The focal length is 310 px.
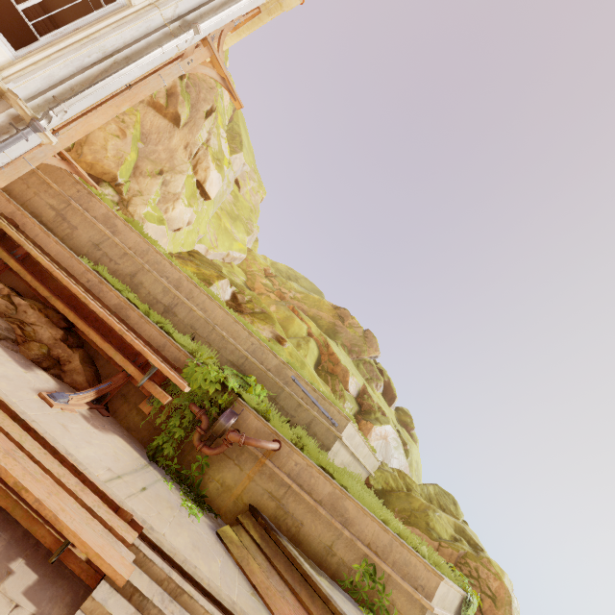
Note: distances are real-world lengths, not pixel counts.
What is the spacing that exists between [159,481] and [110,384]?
224 cm

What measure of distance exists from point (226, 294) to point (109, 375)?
679cm

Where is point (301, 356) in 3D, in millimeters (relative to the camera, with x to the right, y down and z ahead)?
(-288, 2240, 14195)

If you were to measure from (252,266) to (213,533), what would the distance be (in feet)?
58.0

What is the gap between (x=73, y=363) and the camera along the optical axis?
6.38m

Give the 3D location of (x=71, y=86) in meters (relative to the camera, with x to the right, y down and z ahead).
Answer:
(-5.13, -4.82, 6.69)

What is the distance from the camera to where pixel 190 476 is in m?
6.36

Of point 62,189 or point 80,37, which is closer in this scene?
point 80,37

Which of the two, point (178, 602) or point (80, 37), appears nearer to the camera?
point (178, 602)

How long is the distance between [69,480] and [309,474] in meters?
4.35

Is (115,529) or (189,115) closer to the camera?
(115,529)

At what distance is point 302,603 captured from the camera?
4980mm

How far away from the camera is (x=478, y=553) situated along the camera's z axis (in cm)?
992

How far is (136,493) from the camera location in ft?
15.4

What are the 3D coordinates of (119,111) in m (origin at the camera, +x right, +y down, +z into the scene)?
(-4.74, -4.94, 7.77)

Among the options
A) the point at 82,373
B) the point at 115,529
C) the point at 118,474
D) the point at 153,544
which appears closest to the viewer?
the point at 115,529

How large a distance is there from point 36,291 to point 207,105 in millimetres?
10959

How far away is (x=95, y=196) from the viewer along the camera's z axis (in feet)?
28.6

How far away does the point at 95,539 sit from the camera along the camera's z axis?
11.0 ft

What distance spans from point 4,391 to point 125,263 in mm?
4865

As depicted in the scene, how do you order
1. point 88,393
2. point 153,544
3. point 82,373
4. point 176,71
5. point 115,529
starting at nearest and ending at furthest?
point 115,529, point 153,544, point 88,393, point 82,373, point 176,71

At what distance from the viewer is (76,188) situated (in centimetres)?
866

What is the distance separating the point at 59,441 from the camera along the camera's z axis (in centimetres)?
436
